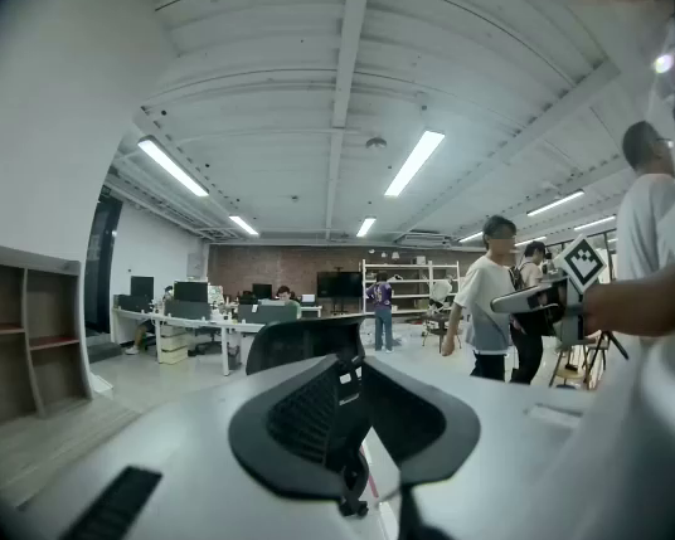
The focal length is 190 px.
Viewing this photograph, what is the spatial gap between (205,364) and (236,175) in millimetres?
3092

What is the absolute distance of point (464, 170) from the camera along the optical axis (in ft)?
7.766

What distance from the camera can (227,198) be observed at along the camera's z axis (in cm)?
332.4

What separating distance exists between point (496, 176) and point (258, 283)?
5.911 m

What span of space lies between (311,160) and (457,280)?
5.187 m

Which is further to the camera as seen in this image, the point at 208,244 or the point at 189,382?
the point at 208,244

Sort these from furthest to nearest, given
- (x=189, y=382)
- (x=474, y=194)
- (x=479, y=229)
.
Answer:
(x=479, y=229) > (x=474, y=194) > (x=189, y=382)

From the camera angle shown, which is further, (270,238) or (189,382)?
(270,238)

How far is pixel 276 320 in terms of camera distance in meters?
2.479

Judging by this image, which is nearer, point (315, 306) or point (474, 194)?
point (474, 194)

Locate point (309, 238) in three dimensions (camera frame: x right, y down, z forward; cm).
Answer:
(-79.2, -87.7, 521.8)

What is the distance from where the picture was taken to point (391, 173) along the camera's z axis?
262.0cm

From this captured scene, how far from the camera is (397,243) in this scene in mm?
5115

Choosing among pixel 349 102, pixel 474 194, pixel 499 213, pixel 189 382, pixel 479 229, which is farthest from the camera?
pixel 479 229

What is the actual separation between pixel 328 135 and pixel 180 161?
2.093m

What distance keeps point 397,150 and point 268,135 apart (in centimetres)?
158.7

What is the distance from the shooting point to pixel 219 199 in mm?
3168

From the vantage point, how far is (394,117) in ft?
5.215

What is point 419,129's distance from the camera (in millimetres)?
1705

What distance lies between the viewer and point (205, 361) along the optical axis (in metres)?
2.730

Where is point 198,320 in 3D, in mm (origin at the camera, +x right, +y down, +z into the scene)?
(-2036, 748, 2412)

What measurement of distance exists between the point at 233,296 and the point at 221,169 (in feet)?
12.301

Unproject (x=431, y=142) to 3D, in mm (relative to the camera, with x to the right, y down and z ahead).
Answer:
(852, -1165, 1416)
